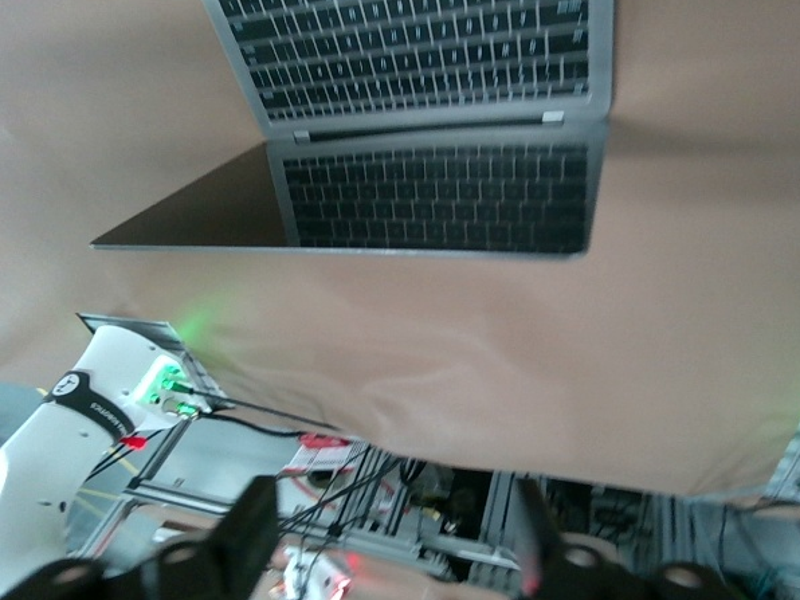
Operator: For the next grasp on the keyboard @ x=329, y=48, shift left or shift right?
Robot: left
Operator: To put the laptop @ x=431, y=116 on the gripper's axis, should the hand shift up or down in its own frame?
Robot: up
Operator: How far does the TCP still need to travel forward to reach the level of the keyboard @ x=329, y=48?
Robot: 26.5 cm
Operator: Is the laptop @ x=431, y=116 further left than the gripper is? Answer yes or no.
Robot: no
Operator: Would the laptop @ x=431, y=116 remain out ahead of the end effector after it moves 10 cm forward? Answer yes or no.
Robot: yes
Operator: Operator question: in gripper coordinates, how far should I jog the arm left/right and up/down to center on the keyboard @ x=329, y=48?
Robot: left: 6.7 cm, up: 23.2 cm
